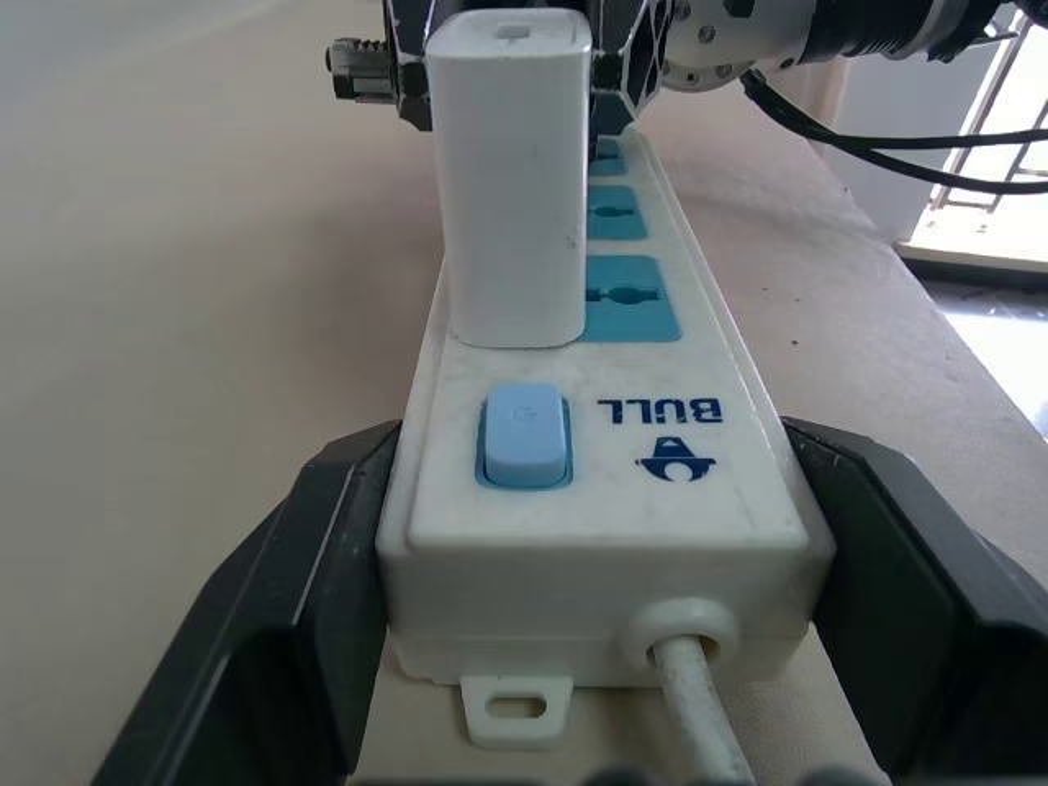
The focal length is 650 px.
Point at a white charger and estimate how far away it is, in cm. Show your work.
Location: (510, 182)
Endpoints: (438, 178), (587, 178)
Apparent size = 587 − 438 = 149 px
Real size ≈ 2.2 cm
Depth = focal length × real size ÷ apparent size = 650 × 2.2 ÷ 149 = 9.6 cm
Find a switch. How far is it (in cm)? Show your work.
Location: (521, 439)
Endpoints: (480, 436), (569, 436)
Apparent size = 569 − 480 = 89 px
Real size ≈ 1.2 cm
Depth = focal length × real size ÷ apparent size = 650 × 1.2 ÷ 89 = 8.8 cm
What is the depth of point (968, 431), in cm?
15.7
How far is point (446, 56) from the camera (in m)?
0.083
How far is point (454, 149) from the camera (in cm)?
9.0
